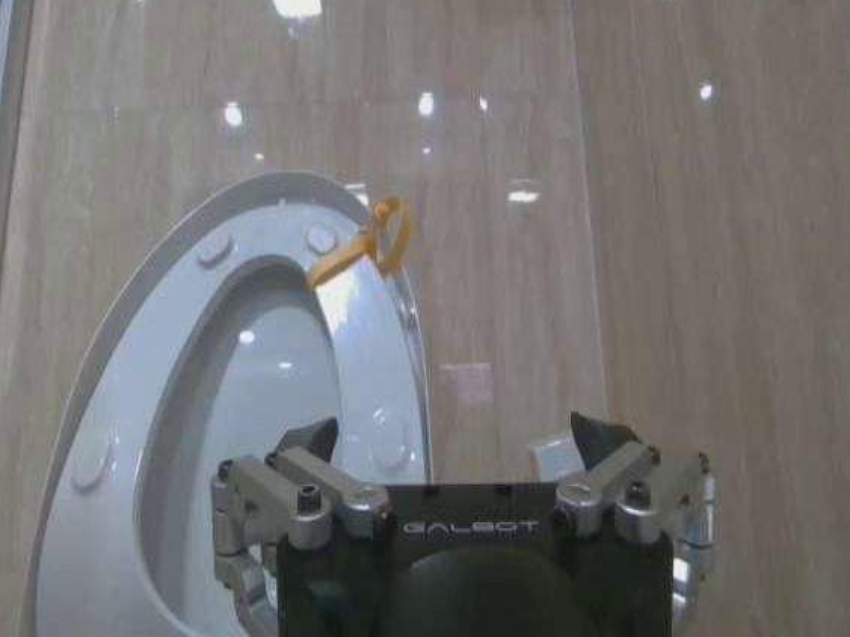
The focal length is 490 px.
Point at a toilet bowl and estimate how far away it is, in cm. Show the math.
Position in the image: (216, 353)
Endpoints: (68, 405), (424, 402)
Apparent span = sqrt((424 - 68)**2 + (405 - 402)**2) = 356 px
Real span ~ 37.3 cm
Distance = focal length * real span / apparent span = 490 * 37.3 / 356 = 51.3 cm
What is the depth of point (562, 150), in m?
0.904
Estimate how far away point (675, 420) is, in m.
0.611
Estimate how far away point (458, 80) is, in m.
0.943
